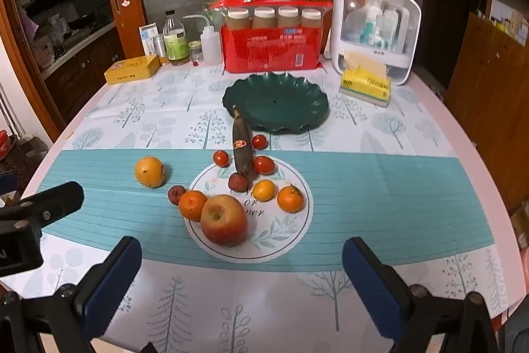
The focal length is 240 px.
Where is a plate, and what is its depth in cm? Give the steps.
Location: (275, 103)
Edges: (222, 100), (328, 104)
Apparent size = √((328 − 222)² + (104 − 100)²) = 106 px
Real size ≈ 24.1 cm
Distance = focal length × real size ÷ apparent size = 240 × 24.1 ÷ 106 = 54.6 cm
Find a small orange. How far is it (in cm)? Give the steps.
Location: (193, 200)
Edges: (186, 218), (196, 190)
Apparent size = √((196 − 186)² + (218 − 190)²) = 30 px
Real size ≈ 4.3 cm
Distance = focal length × real size ÷ apparent size = 240 × 4.3 ÷ 30 = 34.4 cm
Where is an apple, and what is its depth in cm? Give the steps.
Location: (224, 220)
Edges: (223, 194), (223, 245)
Apparent size = 245 − 194 = 51 px
Real size ≈ 6.7 cm
Distance = focal length × real size ÷ apparent size = 240 × 6.7 ÷ 51 = 31.5 cm
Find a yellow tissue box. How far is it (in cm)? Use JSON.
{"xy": [141, 67], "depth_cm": 68.4}
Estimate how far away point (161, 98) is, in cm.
61.1
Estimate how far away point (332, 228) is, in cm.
33.3
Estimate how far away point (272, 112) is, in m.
0.518
